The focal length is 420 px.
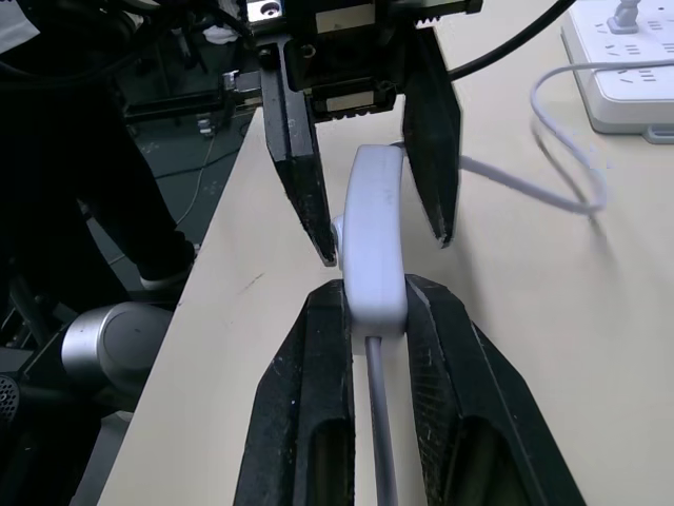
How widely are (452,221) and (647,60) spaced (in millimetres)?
290

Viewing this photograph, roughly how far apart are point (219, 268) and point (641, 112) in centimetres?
29.9

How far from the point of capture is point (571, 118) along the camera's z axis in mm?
307

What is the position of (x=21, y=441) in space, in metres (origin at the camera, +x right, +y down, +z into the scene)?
(-0.218, 0.132, 0.288)

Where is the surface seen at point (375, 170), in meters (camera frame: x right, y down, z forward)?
(0.012, -0.022, 0.111)

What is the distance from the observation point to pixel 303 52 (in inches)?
5.26

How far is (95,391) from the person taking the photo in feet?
1.11

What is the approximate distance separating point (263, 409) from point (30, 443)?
32.8 centimetres

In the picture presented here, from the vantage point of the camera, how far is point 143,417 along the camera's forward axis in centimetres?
19.8

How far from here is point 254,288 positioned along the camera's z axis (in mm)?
242

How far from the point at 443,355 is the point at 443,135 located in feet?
0.26

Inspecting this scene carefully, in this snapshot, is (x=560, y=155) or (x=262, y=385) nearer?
(x=262, y=385)

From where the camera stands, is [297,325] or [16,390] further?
[16,390]

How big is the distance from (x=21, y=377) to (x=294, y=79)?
338 mm

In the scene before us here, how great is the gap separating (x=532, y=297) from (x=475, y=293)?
2.9 centimetres

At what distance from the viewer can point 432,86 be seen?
0.438ft

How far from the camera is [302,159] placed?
0.12m

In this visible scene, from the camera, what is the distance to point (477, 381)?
0.06 m

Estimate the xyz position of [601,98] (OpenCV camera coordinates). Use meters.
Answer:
(0.188, -0.107, 0.286)

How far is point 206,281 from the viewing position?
0.25m

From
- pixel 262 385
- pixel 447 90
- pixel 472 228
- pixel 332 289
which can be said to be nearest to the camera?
pixel 262 385

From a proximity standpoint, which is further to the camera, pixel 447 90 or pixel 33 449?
pixel 33 449

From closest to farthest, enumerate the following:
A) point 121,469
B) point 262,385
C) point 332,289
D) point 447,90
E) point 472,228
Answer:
point 262,385, point 332,289, point 447,90, point 121,469, point 472,228
